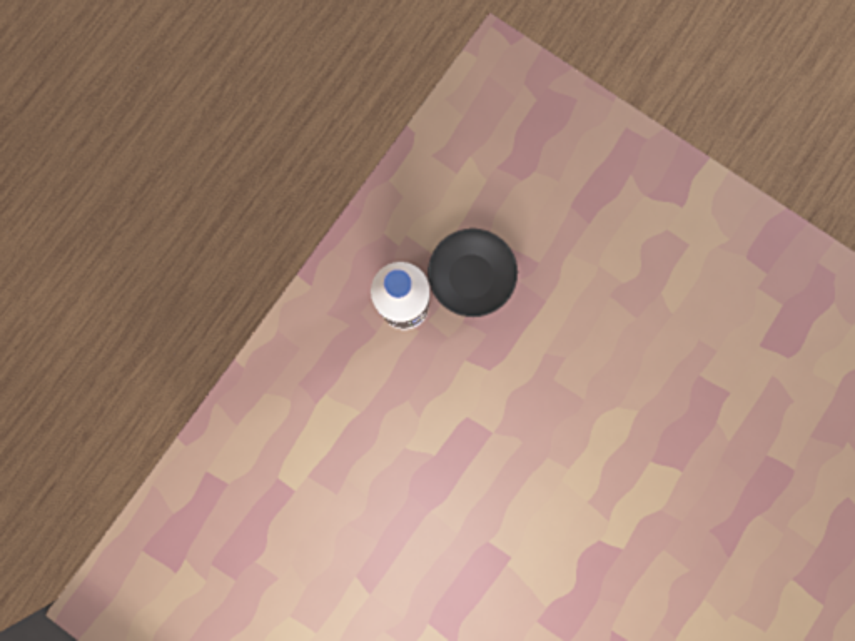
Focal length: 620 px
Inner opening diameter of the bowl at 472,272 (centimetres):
11.4
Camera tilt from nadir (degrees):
6
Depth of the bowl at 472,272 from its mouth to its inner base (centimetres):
3.0
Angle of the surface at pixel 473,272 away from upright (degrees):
90
